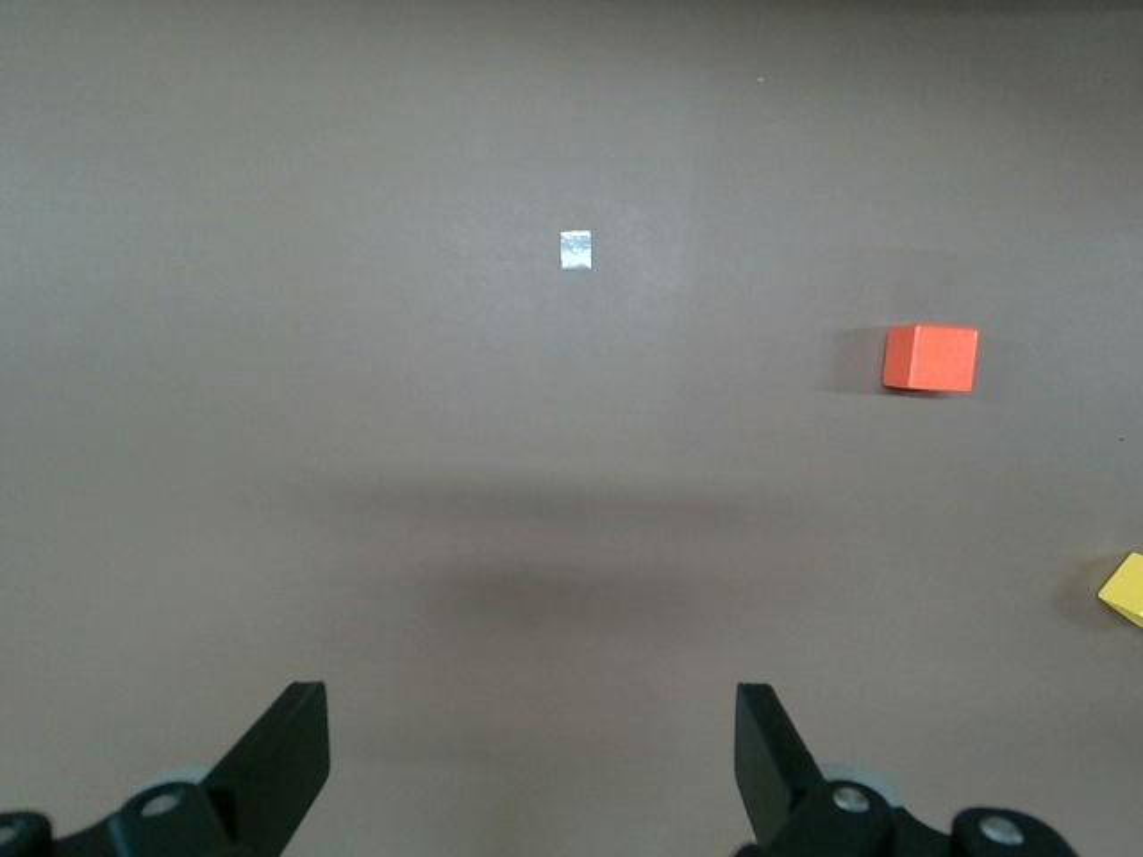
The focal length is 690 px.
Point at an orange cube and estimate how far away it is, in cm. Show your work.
Position in the image: (931, 357)
Endpoints: (927, 389), (933, 323)
Size in the image = sqrt((933 - 927)^2 + (389 - 323)^2) = 66 px
True size ≈ 5.0 cm
Depth = focal length * true size / size in the image = 690 * 5.0 / 66 = 52.3 cm
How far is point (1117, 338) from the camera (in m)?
0.57
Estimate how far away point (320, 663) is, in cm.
60.1
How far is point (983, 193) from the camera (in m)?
0.55
